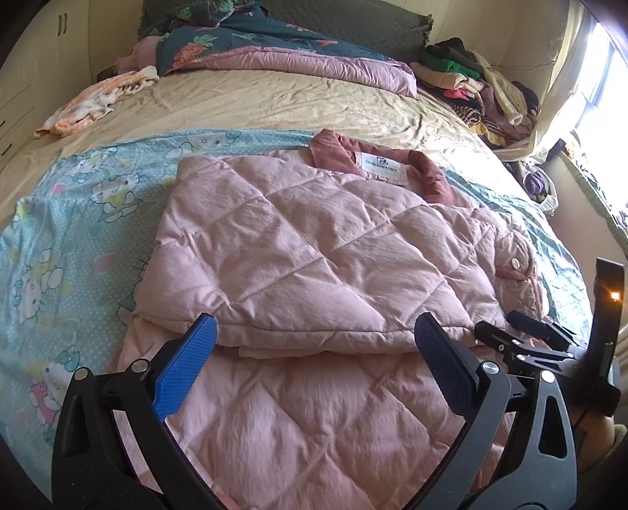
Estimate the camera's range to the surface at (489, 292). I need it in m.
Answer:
About 0.184m
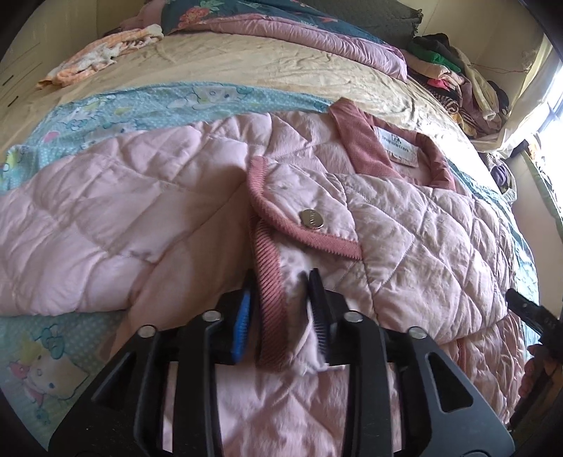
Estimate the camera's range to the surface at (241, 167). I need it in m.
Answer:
About 0.174m
